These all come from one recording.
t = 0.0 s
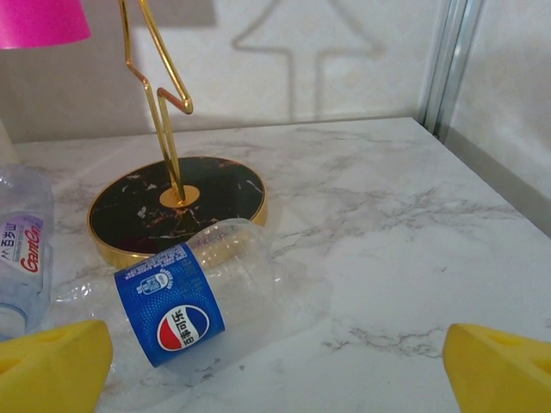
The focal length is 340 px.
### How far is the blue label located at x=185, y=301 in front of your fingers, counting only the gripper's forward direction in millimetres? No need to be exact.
66

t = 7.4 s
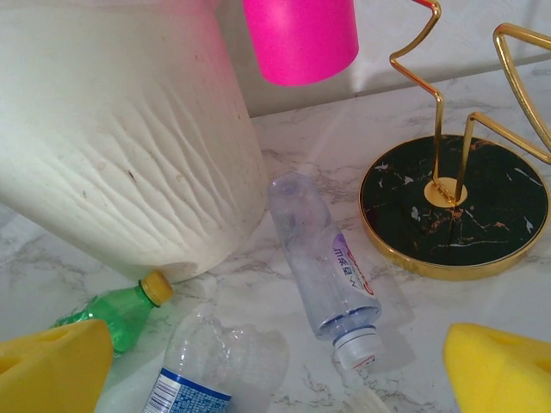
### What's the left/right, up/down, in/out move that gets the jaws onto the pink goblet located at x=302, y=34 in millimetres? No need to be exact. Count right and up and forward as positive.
[16, 84, 191]

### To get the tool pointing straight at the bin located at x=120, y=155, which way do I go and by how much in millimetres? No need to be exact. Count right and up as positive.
[-103, 12]

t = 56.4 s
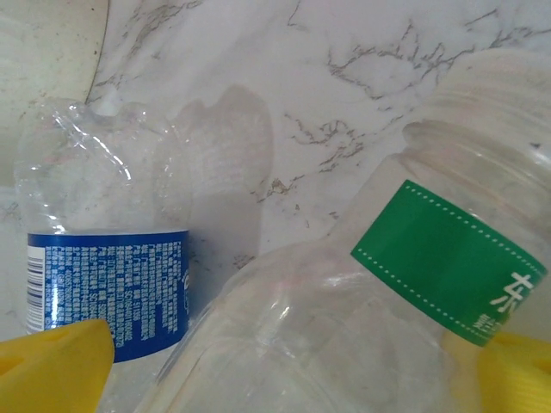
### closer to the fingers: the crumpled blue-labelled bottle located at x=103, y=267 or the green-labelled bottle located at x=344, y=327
green-labelled bottle

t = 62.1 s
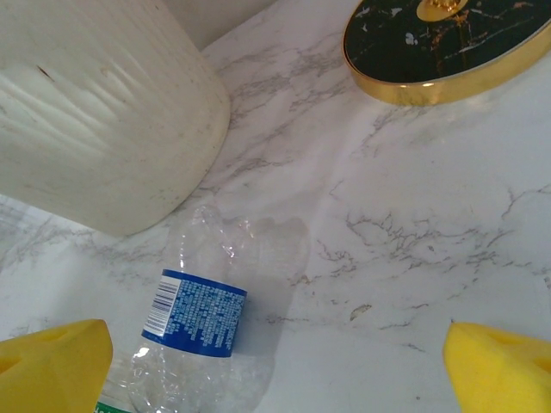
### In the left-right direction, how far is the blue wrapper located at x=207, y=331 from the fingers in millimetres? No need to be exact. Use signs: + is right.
-41

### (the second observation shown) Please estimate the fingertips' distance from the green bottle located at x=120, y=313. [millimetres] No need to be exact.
251

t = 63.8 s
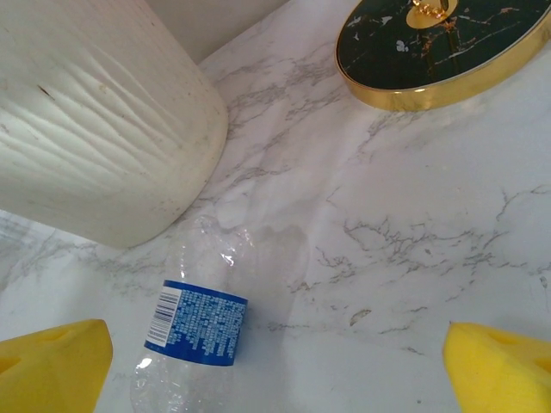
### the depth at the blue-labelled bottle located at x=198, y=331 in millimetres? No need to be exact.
196

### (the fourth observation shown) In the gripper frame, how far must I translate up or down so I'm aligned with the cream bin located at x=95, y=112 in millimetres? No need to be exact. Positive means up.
36

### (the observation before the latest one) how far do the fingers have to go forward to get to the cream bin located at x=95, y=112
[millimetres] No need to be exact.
167

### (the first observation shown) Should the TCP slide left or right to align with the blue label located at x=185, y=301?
left

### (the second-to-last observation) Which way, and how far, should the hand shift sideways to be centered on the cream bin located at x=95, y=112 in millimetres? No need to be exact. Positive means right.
-127

